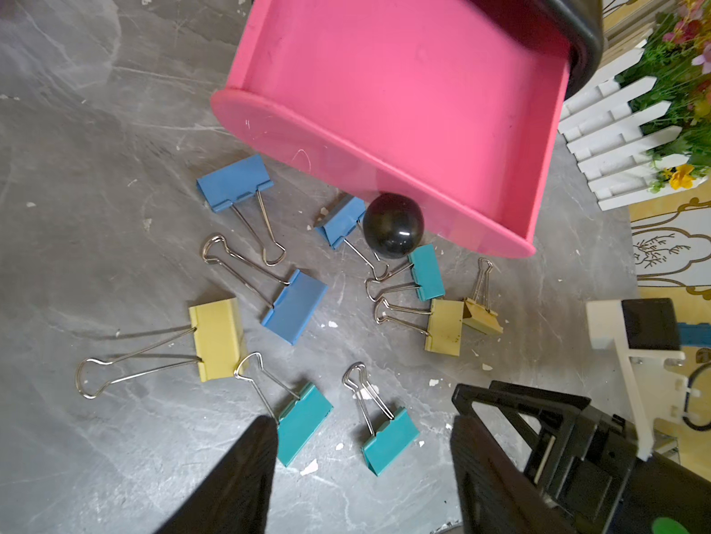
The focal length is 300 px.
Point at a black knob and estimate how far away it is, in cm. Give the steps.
Location: (394, 217)
Edge pixels: (362, 225), (423, 225)
Size in the image = 423 - 362 = 61 px
Real size ≈ 2.9 cm
Depth = focal length · real size / size in the image = 300 · 2.9 / 61 = 14.3 cm
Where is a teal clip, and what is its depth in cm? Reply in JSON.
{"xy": [301, 418], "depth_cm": 23.0}
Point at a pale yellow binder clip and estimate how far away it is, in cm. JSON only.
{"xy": [217, 328], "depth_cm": 21.2}
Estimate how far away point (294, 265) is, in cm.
25.9
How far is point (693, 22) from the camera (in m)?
0.343
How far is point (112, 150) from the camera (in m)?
0.210
